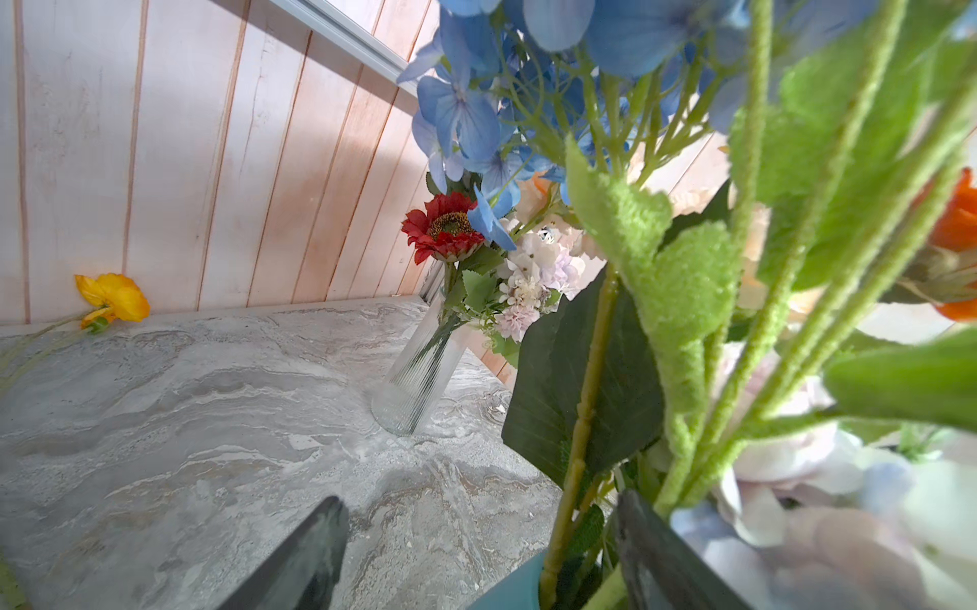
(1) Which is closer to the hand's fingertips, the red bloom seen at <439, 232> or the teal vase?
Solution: teal vase
